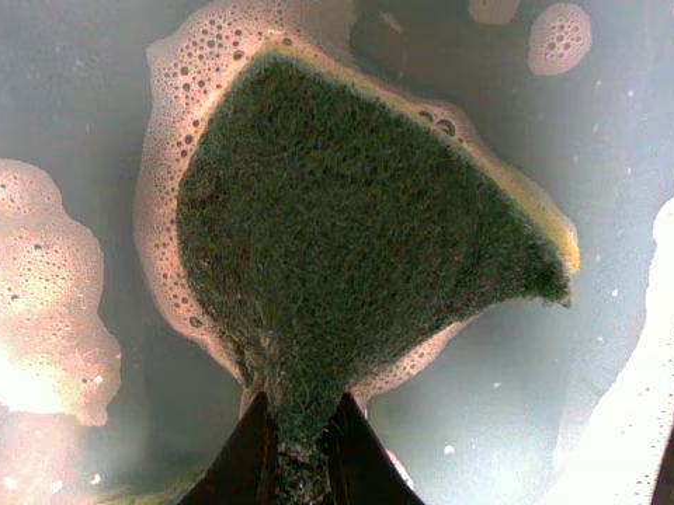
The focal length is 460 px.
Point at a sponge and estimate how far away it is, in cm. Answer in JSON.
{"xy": [340, 253], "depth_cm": 7.9}
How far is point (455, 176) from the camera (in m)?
0.079
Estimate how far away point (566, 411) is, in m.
0.098
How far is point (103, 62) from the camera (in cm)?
7.7
